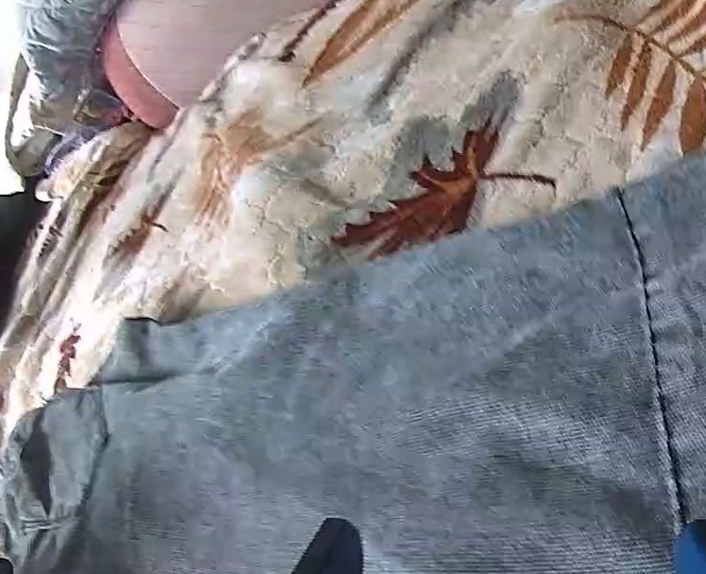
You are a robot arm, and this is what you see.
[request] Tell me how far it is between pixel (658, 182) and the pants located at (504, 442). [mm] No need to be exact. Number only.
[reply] 104
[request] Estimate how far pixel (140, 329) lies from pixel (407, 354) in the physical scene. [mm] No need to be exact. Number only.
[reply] 253
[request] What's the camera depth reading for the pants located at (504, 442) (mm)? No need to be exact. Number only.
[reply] 178
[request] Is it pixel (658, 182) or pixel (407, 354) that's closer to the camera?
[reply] pixel (658, 182)
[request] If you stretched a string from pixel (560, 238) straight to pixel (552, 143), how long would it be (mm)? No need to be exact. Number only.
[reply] 75
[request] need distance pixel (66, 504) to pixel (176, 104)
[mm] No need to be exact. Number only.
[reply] 556
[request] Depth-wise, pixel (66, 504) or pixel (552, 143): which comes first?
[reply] pixel (552, 143)
